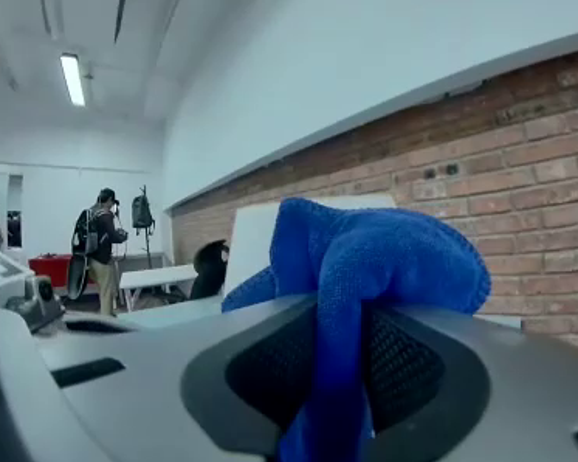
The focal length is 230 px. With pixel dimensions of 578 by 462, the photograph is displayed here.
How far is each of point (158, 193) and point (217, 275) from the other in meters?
3.852

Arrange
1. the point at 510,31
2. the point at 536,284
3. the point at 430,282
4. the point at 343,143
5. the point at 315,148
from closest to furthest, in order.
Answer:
the point at 430,282, the point at 510,31, the point at 536,284, the point at 343,143, the point at 315,148

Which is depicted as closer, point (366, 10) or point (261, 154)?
point (366, 10)

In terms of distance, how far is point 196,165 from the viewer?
222.1cm

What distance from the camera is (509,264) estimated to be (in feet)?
1.545

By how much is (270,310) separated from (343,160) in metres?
0.899

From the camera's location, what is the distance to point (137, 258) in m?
4.051

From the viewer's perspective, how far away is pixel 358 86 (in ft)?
2.113

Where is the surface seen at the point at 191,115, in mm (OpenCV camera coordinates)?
(-1169, -1262, 2451)

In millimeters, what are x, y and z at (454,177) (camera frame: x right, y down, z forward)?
(484, -143, 563)

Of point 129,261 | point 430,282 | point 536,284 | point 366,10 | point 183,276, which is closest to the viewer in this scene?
point 430,282

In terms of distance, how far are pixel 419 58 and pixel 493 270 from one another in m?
0.647

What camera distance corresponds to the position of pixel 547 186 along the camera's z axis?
0.360 m

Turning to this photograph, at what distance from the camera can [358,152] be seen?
84.1cm

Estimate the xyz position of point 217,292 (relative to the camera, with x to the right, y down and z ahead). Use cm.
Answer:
(-39.1, 33.7, 130.8)

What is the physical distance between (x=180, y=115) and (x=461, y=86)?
3.448 m

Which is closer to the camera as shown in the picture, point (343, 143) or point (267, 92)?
point (343, 143)

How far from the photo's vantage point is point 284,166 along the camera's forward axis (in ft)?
4.116

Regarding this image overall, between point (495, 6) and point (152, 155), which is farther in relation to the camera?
point (152, 155)

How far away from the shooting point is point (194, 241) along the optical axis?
297.0 cm

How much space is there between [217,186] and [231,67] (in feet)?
3.233

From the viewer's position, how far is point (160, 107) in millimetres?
3752

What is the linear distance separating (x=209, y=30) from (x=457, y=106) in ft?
9.014
